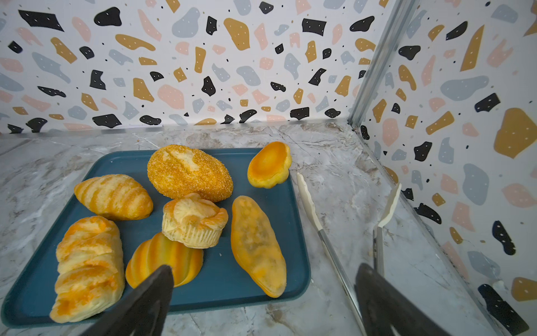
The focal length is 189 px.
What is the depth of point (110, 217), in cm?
29.1
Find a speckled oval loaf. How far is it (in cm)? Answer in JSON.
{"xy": [188, 173], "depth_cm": 30.5}
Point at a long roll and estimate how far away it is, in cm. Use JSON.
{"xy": [256, 243], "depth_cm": 25.2}
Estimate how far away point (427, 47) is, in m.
0.36
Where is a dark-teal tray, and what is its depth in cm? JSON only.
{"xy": [220, 279], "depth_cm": 25.9}
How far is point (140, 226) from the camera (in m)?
0.30
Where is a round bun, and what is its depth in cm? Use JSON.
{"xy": [268, 163], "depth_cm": 33.7}
